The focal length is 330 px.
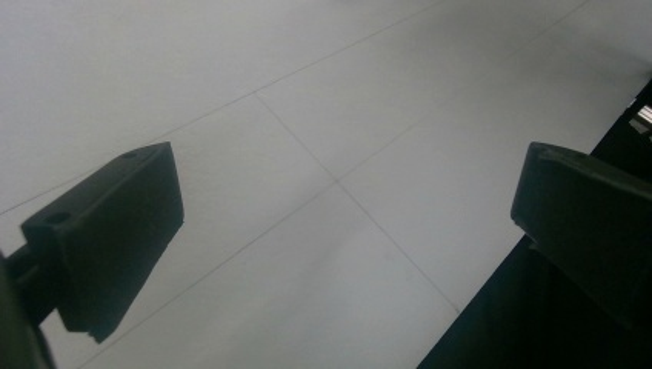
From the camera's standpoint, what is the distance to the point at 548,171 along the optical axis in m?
0.076

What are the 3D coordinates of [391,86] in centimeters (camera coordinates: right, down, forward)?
(5.3, -8.0, 27.2)

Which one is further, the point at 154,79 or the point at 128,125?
the point at 154,79

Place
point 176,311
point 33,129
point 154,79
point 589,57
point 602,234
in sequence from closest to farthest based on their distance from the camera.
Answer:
point 602,234, point 176,311, point 33,129, point 154,79, point 589,57

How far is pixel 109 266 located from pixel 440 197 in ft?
0.673

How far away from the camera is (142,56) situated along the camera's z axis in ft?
0.797

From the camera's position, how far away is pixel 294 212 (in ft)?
0.672

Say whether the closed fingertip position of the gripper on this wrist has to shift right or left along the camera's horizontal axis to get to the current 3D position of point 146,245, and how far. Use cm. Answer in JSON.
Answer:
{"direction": "left", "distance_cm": 4.4}

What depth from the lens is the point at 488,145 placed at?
260 mm

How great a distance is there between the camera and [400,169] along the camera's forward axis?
0.234 m

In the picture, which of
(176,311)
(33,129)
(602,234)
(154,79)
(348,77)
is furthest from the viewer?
(348,77)

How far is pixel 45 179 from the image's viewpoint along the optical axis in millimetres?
187

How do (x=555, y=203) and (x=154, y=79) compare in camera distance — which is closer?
(x=555, y=203)

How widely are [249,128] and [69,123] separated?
0.110 m

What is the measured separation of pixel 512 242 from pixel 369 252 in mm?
101

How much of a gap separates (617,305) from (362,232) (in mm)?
147

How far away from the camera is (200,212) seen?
194mm

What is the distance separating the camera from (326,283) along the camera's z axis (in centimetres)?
18.7

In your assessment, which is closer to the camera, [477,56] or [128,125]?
[128,125]

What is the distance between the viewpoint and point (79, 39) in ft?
0.788

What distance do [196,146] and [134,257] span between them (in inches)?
6.19

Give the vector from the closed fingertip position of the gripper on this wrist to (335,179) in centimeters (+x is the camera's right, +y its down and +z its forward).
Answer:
(0.2, 0.1, 11.4)

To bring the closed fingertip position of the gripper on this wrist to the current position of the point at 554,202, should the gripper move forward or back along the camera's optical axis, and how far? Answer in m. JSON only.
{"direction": "back", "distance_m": 0.032}

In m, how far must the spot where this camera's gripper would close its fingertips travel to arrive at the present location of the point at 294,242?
0.099

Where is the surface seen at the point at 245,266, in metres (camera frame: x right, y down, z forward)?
(-0.045, 0.045, 0.184)

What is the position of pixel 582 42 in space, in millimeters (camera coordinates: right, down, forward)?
(276, -154, 358)

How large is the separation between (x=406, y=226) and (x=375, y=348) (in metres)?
0.075
